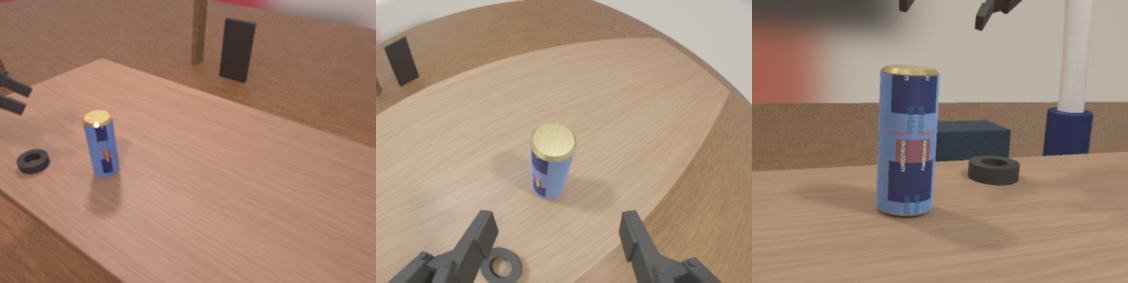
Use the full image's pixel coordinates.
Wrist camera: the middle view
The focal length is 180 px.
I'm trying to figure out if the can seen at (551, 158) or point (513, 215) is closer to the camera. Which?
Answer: The can seen at (551, 158)
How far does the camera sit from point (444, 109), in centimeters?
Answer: 37.9 cm
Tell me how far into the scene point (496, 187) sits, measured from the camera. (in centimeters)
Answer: 29.1 cm
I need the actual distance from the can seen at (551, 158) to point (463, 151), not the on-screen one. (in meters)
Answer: 0.229 m
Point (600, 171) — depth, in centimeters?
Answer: 33.5 cm
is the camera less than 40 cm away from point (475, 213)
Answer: Yes
